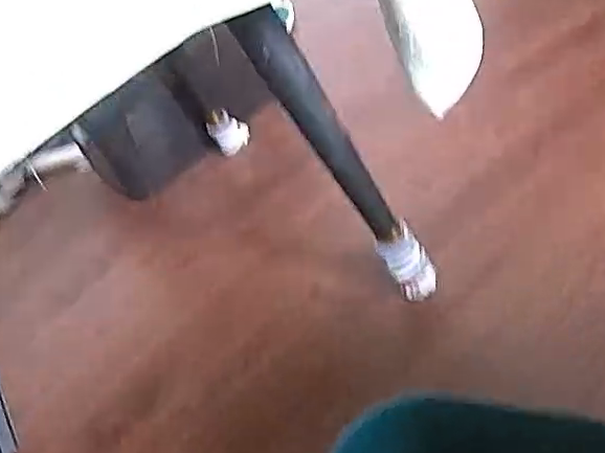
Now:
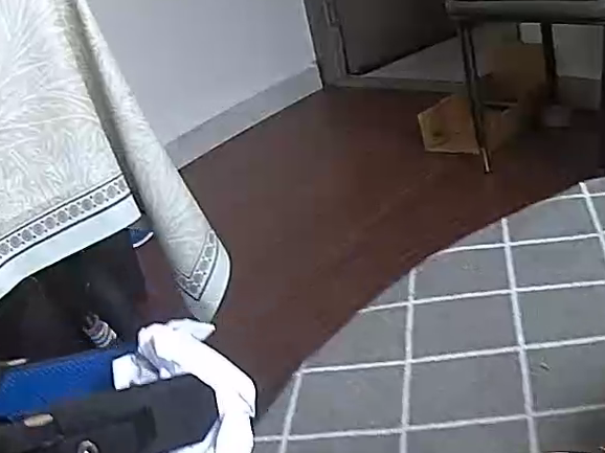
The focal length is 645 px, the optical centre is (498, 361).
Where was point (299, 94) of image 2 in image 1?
out of view
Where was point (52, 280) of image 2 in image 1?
[171, 74]
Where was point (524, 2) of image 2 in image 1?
out of view
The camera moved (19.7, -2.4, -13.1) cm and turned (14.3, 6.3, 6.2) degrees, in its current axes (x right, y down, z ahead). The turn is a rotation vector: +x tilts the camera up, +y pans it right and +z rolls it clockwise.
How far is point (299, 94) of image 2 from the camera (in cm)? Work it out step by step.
Match in image 1: out of view, so can't triangulate
Depth ≈ 213.6 cm
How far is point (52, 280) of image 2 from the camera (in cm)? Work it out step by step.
Match in image 1: (171, 74)
Lens distortion: too large to triangulate
Depth ≈ 101.2 cm
